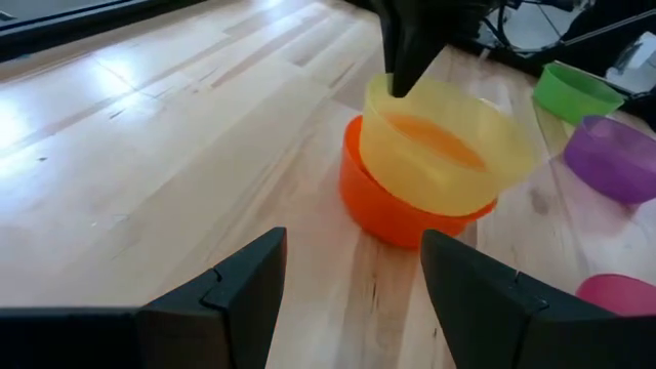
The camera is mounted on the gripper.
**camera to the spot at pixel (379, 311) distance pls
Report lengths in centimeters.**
19.6

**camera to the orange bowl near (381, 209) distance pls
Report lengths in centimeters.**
21.6

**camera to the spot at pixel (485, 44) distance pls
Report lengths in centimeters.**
59.7

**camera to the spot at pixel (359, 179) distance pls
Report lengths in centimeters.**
22.0

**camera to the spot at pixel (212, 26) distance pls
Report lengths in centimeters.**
40.9

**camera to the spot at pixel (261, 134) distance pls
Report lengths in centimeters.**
28.4

